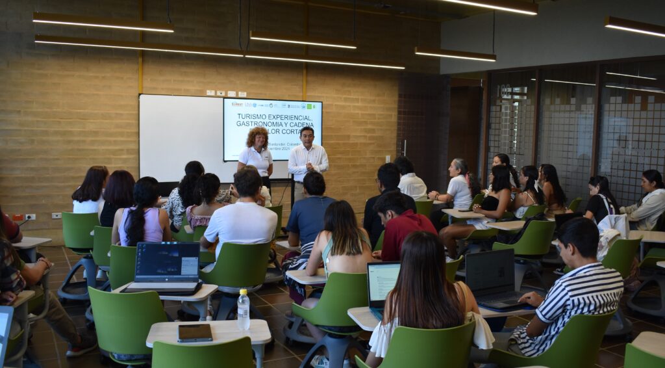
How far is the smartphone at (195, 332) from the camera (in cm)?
285.1
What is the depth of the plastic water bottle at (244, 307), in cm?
306.2
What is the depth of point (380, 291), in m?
3.410
